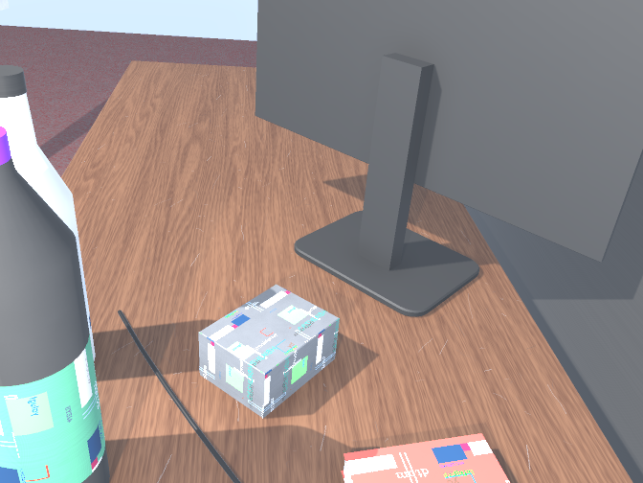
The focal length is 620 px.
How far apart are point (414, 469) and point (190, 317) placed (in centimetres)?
31.8

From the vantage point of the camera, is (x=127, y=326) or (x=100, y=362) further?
(x=127, y=326)

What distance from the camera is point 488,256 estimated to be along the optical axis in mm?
896

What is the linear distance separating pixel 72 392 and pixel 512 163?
0.49 meters

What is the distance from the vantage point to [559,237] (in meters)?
0.67

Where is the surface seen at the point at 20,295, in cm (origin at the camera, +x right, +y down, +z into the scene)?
(-18.1, 3.2, 37.8)

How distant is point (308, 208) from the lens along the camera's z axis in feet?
3.21

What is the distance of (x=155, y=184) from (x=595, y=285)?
2.194 feet

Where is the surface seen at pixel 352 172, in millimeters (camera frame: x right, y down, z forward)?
(55, -122, 1106)

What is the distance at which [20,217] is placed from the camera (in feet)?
1.23

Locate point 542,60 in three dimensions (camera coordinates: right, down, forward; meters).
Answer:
(0.221, -0.180, 0.619)

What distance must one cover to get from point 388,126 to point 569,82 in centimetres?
21.3

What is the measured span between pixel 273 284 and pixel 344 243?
5.26 inches

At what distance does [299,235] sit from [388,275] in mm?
160

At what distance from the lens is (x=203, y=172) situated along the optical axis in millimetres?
1061

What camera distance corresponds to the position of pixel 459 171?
72.8cm

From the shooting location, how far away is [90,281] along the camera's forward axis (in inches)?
30.34

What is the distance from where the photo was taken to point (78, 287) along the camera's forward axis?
0.42m

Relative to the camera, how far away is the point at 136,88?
1.40 metres
